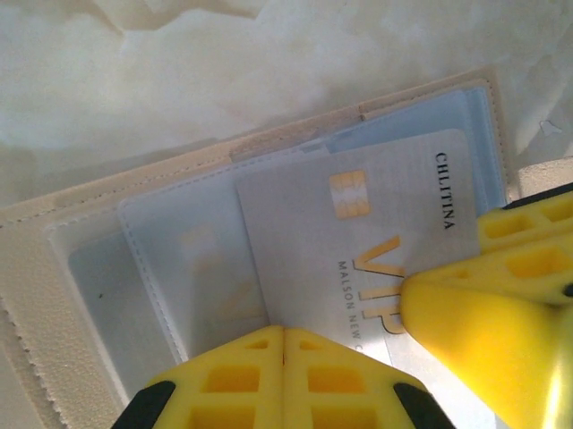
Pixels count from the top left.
A straight line from the card holder located at (36,268) to the pale grey card located at (358,223) would be 3 inches long.
Relative to the camera, the card holder located at (36,268) sits at a depth of 3 inches.
Along the camera's viewing axis, the pale grey card located at (358,223) is 3 inches out.
The estimated distance from the spot at (106,201) to the spot at (21,271) is 1 inch.
